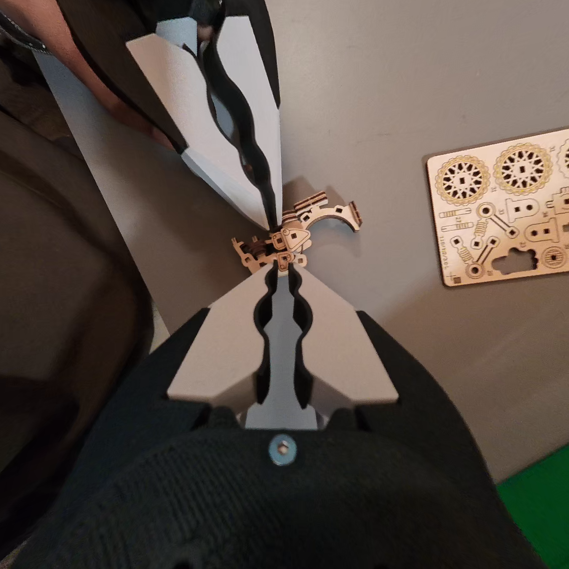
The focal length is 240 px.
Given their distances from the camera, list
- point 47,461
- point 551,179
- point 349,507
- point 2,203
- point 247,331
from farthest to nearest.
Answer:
1. point 47,461
2. point 2,203
3. point 551,179
4. point 247,331
5. point 349,507

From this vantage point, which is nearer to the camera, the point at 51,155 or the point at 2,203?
the point at 2,203

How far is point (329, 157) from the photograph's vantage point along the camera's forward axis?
17.9 centimetres

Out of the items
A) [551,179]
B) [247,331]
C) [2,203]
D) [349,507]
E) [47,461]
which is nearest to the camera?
[349,507]

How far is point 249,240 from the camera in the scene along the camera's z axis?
0.19 meters

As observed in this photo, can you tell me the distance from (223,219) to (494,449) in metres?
0.26

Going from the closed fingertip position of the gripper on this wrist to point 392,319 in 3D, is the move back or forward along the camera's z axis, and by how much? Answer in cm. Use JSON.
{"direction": "forward", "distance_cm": 2.1}

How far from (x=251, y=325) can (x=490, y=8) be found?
263 millimetres

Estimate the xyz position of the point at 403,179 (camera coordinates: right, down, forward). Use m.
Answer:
(0.086, -0.075, 0.171)

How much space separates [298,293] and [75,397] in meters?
0.24

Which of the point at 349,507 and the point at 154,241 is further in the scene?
the point at 154,241

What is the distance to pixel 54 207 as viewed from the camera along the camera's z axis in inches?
8.19

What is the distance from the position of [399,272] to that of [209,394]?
0.15 meters

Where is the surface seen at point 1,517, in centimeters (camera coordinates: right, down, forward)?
(-24.0, 19.8, 20.3)

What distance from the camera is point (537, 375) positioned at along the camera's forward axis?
0.16 metres

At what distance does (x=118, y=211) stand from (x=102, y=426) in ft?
0.66

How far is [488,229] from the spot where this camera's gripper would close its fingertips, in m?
0.14

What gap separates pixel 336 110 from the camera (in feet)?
0.58

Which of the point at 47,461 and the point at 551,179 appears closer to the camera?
the point at 551,179

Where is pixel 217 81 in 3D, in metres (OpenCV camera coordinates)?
(-0.034, -0.104, 0.122)

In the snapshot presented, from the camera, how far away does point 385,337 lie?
82mm

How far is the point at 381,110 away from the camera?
0.17 meters

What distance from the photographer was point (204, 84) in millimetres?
113

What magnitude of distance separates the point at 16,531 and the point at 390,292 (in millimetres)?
415

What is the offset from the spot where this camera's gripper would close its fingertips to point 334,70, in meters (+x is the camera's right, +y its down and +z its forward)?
(0.037, -0.145, 0.025)

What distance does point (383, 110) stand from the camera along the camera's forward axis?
6.81 inches

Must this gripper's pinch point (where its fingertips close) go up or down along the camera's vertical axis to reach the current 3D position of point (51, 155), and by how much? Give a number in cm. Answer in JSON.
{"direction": "up", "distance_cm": 10.4}
